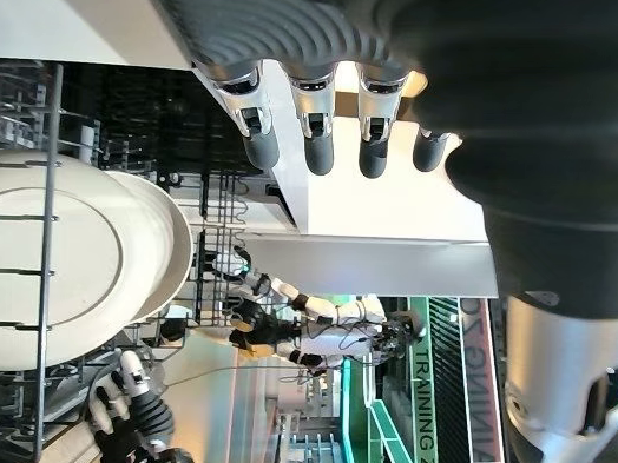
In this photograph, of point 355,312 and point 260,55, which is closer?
point 260,55

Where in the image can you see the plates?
(60, 236)

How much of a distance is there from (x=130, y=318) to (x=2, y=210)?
0.163m

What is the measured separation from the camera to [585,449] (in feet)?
0.409

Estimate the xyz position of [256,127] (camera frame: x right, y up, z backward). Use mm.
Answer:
(-24, 48, -176)

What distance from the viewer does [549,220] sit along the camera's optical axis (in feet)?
0.248

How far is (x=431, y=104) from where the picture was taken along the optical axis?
0.077 metres

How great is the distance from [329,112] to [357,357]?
1407 mm

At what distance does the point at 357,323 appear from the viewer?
1.381 m

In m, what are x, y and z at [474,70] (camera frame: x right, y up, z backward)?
(0.030, 0.029, -0.066)

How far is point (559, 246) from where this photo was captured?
3.15 inches

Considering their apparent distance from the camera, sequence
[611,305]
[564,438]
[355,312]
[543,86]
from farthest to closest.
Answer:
1. [355,312]
2. [564,438]
3. [611,305]
4. [543,86]

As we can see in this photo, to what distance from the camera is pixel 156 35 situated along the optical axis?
0.805ft

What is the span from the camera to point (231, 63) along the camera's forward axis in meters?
0.114

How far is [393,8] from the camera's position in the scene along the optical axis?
0.218ft

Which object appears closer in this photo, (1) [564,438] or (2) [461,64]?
(2) [461,64]

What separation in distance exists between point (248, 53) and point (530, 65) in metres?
0.074

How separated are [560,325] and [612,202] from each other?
44mm
